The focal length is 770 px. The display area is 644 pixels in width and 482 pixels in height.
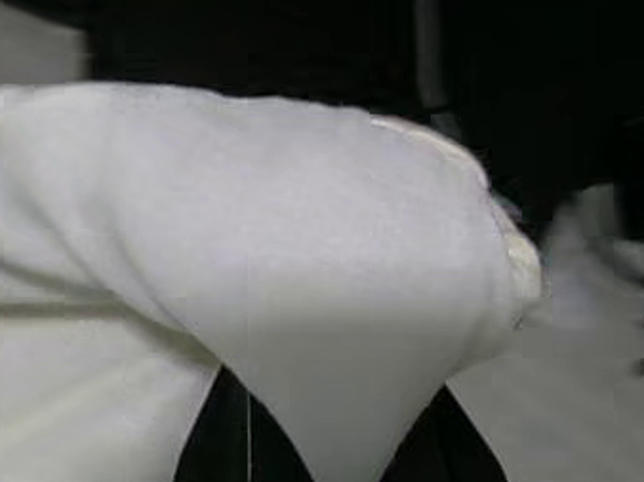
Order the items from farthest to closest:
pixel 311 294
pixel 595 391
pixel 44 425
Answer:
pixel 595 391 > pixel 44 425 > pixel 311 294

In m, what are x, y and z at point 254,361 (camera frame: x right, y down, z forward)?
(-0.007, 0.011, 0.073)

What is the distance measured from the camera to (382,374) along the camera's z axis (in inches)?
2.82

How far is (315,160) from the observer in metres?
0.076

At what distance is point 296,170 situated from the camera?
75 mm

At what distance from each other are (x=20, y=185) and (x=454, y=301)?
0.178ft

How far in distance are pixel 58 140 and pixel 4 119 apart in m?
0.011

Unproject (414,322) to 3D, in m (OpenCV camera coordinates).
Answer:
(0.008, 0.007, 0.070)

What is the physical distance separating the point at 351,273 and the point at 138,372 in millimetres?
55

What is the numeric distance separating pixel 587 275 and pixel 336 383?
3.055 ft

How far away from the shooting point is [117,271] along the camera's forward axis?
90 millimetres

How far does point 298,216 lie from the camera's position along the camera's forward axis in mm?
71

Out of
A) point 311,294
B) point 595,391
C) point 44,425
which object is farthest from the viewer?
point 595,391

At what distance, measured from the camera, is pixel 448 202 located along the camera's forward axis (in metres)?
0.074

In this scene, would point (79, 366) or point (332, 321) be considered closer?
point (332, 321)

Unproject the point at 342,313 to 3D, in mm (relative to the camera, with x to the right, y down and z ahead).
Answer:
(1, 6, 70)

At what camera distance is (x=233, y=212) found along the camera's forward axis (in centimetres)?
7.4

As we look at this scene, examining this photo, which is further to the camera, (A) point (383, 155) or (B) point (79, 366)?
(B) point (79, 366)

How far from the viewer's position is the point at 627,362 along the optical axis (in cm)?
90.5

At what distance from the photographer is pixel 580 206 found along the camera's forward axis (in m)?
0.912

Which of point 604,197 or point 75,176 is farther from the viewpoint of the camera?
point 604,197

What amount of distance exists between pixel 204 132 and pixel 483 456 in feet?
0.140
